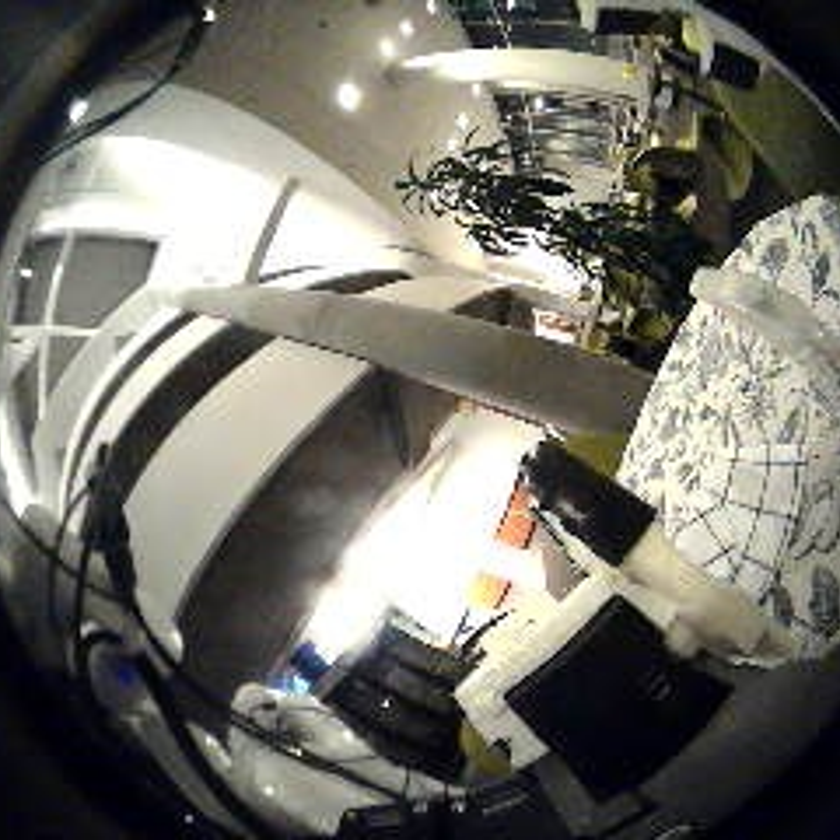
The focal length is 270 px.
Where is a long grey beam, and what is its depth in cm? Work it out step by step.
Position in the image: (386, 334)
Opposite edges: (403, 376), (423, 308)
Apparent size = √((423 - 403)² + (376 - 308)²) = 71 px
Real size ≈ 59.0 cm
Depth = focal length · real size / apparent size = 270 · 59.0 / 71 = 224.4 cm
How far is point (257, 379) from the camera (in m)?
2.177
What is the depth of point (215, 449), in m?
1.601
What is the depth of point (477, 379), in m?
1.984
